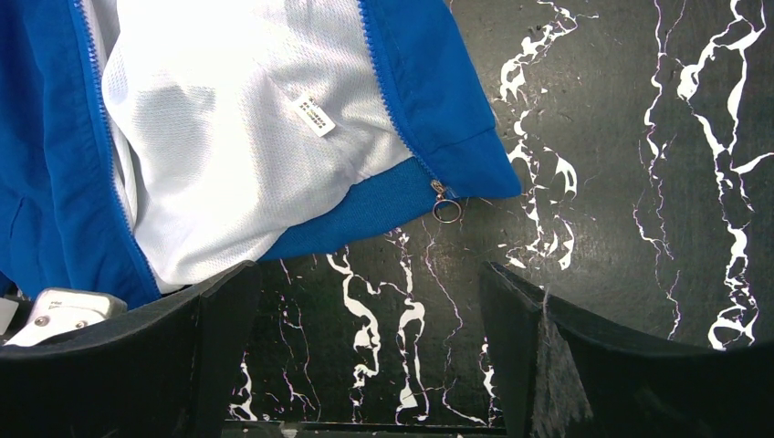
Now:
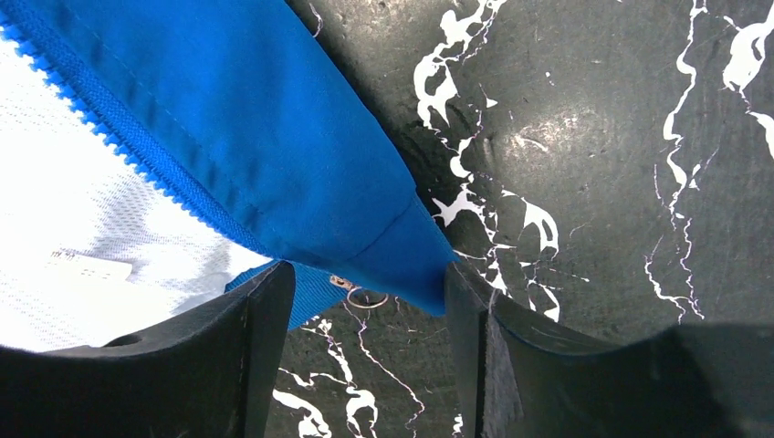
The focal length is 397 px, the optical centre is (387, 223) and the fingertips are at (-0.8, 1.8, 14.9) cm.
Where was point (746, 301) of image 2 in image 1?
[700, 247]
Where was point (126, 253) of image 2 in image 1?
[336, 113]
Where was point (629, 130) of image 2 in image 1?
[624, 117]
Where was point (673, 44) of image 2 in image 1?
[648, 69]
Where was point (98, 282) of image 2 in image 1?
[315, 128]
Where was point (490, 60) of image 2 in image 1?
[547, 66]
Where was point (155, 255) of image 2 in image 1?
[344, 125]
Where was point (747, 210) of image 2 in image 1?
[696, 177]
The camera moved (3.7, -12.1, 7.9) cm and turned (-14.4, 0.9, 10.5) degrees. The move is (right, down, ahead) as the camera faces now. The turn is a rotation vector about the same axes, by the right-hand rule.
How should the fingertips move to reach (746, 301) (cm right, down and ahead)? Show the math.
Match in image 1: (700, 247)
Lens distortion: small
With the camera's turn undone = (700, 247) rotated by (14.4, -0.9, -10.5) degrees = (691, 88)
Parallax in y = 88 - 301 = -213 px
Pixels from centre = 88 - 223 = -135 px
Depth = (focal length × move down - pixels from centre × move ahead) / parallax = (397 × (-12.1) - (-135) × 7.9) / (-213) = (-4803.7 - (-1066.5)) / (-213) = -3737.2 / (-213) = 17.5 cm
Right of the camera ≈ 16.0 cm
Down from the camera ≈ 3.5 cm
Offset = (right, down, depth) - fingertips = (16.0, 3.5, 17.5) - (-0.8, 1.8, 14.9) = (16.8, 1.7, 2.6) cm
Would closing now pinch that exact spot? no
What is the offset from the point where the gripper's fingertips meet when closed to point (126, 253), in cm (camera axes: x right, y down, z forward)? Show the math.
Match in image 1: (336, 113)
Lens distortion: small
With the camera's turn undone = (336, 113) rotated by (14.4, -0.9, -10.5) degrees = (293, 9)
Parallax in y = 9 - 253 = -244 px
Pixels from centre = 9 - 223 = -214 px
Depth = (focal length × move down - pixels from centre × move ahead) / parallax = (397 × (-12.1) - (-214) × 7.9) / (-244) = (-4803.7 - (-1690.6)) / (-244) = -3113.1 / (-244) = 12.8 cm
Right of the camera ≈ -8.6 cm
Down from the camera ≈ 1.0 cm
Offset = (right, down, depth) - fingertips = (-8.6, 1.0, 12.8) - (-0.8, 1.8, 14.9) = (-7.8, -0.8, -2.1) cm
Would closing now pinch that exact spot? no
